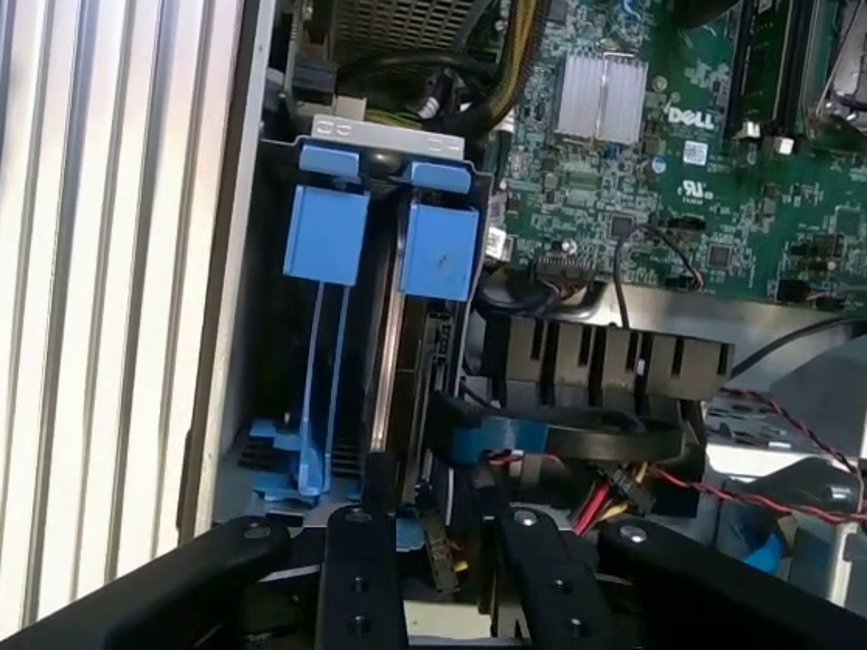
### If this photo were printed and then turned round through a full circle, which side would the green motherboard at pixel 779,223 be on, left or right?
Right.

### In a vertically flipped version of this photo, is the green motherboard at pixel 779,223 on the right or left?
Right.

